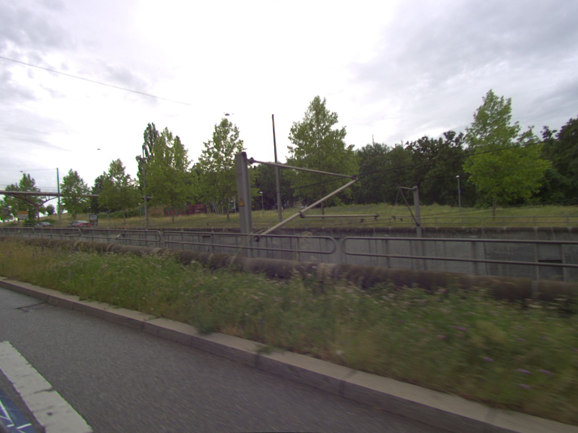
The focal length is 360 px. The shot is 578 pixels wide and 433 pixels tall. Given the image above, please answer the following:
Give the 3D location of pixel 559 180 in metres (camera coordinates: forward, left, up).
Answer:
(39.87, -29.42, 3.78)

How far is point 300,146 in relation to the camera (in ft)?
124

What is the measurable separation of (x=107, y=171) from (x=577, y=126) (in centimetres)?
6936

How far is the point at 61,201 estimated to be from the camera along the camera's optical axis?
2952 inches

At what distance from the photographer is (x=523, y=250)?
1528 centimetres

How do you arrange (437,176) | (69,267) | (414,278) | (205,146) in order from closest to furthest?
(69,267) → (414,278) → (205,146) → (437,176)

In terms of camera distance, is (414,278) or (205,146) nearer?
(414,278)

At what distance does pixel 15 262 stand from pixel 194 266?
22.8 feet

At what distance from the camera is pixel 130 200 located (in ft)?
197

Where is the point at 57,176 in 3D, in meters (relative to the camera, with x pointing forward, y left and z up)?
(70.83, 46.13, 7.65)

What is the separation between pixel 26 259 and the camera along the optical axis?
10.9 meters

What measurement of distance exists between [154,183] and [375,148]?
38.9 meters

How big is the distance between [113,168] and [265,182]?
30726mm

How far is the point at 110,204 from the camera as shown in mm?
60839

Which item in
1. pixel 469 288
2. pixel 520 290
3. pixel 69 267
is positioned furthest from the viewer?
pixel 469 288

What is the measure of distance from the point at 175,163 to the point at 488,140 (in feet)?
134

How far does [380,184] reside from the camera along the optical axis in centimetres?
6397

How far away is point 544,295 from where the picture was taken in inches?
593

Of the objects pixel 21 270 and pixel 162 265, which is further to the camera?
pixel 21 270

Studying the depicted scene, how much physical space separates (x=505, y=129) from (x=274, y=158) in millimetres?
20388

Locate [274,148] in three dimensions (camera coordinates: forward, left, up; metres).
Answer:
(37.56, 1.49, 6.93)

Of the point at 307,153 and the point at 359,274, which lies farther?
the point at 307,153

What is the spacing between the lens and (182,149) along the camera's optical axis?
55.1 meters
